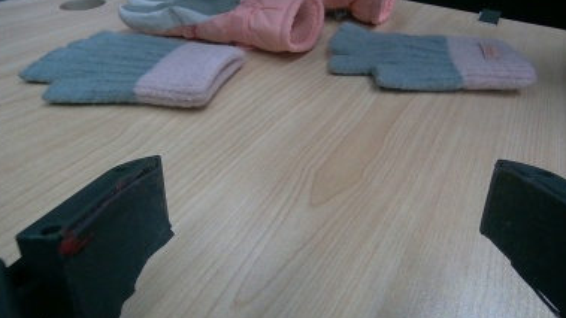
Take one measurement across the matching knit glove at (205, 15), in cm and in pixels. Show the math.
Real span: about 18.7 cm
Opposite edges: (120, 15), (323, 15)
Span in the image = 323 - 120 = 203 px
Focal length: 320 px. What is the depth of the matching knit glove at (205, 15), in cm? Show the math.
Depth = focal length * real span / span in the image = 320 * 18.7 / 203 = 29.5 cm
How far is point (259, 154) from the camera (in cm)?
18.9
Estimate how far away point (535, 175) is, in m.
0.075
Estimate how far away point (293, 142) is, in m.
0.198
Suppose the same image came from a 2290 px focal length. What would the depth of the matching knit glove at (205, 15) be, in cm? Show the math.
Depth = focal length * real span / span in the image = 2290 * 18.7 / 203 = 211.0 cm
